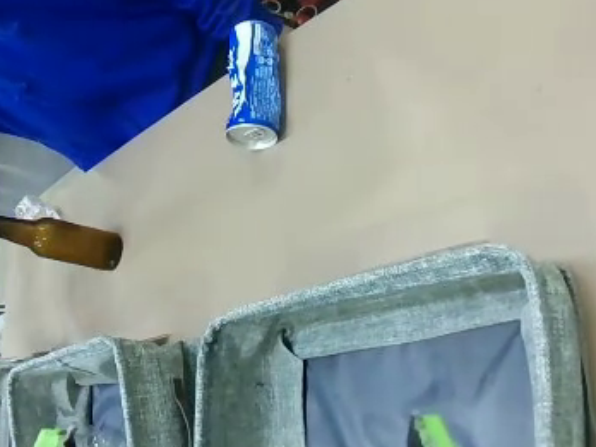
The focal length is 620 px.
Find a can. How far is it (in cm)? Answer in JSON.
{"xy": [254, 125], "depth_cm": 58.1}
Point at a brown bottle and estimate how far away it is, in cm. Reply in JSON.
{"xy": [55, 238], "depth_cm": 77.1}
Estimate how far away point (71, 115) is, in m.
0.861
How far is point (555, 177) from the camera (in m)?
0.367
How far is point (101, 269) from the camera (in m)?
0.859
